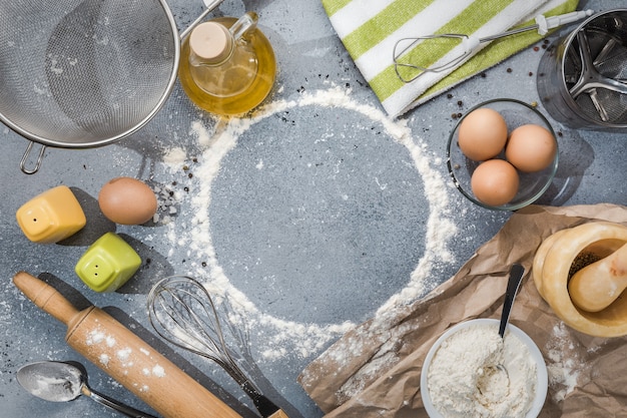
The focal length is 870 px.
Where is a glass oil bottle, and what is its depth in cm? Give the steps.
Position in the image: (227, 65)
Opposite edges: (212, 112), (245, 13)
Size in pixels = √((245 − 212)² + (112 − 13)²) = 104 px
Actual size ≈ 10.9 cm
Distance = focal length × actual size ÷ size in pixels = 870 × 10.9 ÷ 104 = 91.2 cm
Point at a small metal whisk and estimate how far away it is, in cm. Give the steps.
Position in the image: (449, 44)
Opposite edges: (395, 64), (591, 12)
Size in pixels = √((591 − 395)² + (64 − 12)²) = 203 px
Actual size ≈ 21.6 cm
Distance = focal length × actual size ÷ size in pixels = 870 × 21.6 ÷ 203 = 92.6 cm
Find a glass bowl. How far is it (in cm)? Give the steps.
Position in the image: (526, 178)
Opposite edges: (477, 203), (530, 105)
Size in pixels = √((530 − 477)² + (203 − 105)²) = 111 px
Actual size ≈ 11.6 cm
Distance = focal length × actual size ÷ size in pixels = 870 × 11.6 ÷ 111 = 90.9 cm
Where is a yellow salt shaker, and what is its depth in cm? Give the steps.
Position in the image: (51, 216)
Opposite edges: (19, 225), (81, 207)
Size in pixels = √((81 − 19)² + (225 − 207)²) = 65 px
Actual size ≈ 6.6 cm
Distance = focal length × actual size ÷ size in pixels = 870 × 6.6 ÷ 65 = 88.3 cm
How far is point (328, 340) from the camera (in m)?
0.942
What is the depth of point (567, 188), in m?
0.930
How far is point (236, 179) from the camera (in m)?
0.945
